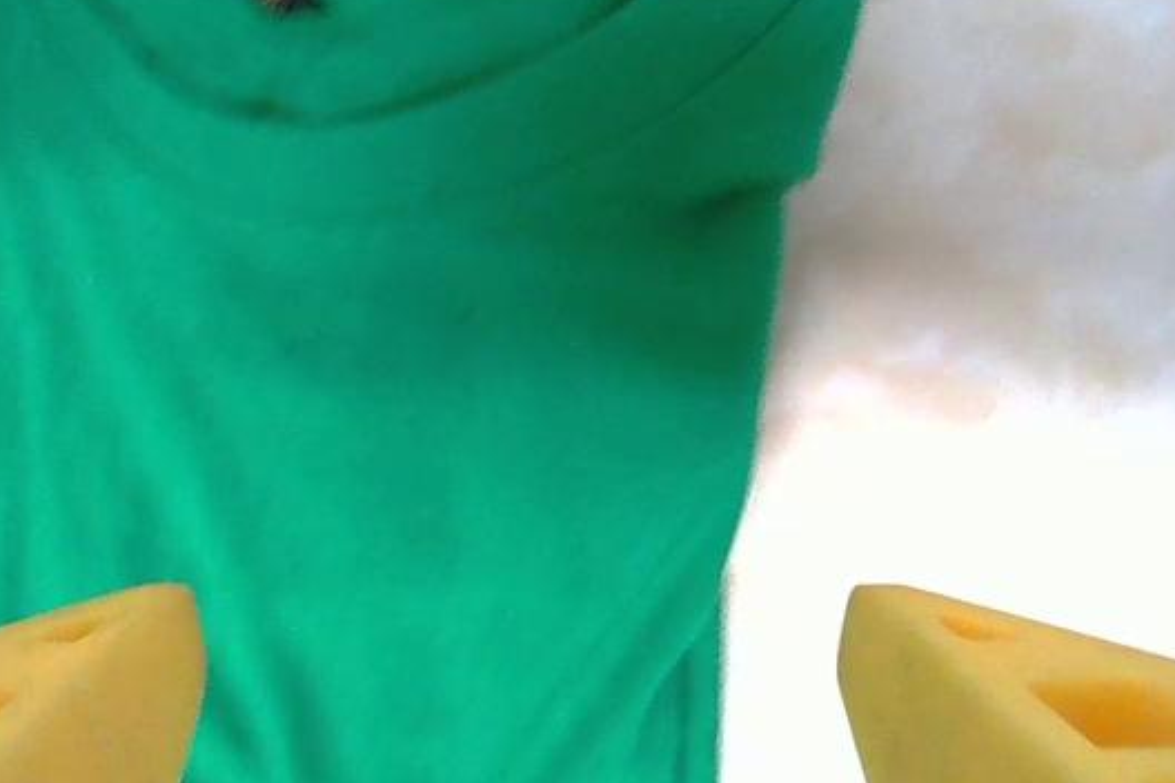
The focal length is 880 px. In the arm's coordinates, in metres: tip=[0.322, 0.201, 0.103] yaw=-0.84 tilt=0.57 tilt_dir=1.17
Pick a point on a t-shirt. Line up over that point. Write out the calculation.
T-shirt: at (366, 172)
Where the gripper would land: (627, 505)
Gap right in the picture ~ -0.050 m
Gap up in the picture ~ 0.067 m
Picture right, in the arm's axes = (cos(yaw), sin(yaw)) = (cos(-0.84), sin(-0.84)) = (0.667, -0.745)
Picture up, in the arm's axes = (-sin(yaw), cos(yaw)) = (0.745, 0.667)
Move = gap right * picture right + gap up * picture up = -0.050 * (0.667, -0.745) + 0.067 * (0.745, 0.667) = (0.017, 0.082) m
Target = tip + move = (0.322, 0.201) + (0.017, 0.082) = (0.339, 0.283) m
Distance to move = sqrt(0.017**2 + 0.082**2) = 0.084 m
Already lined up (within 0.02 m)? 0.084 >= 0.02, so no
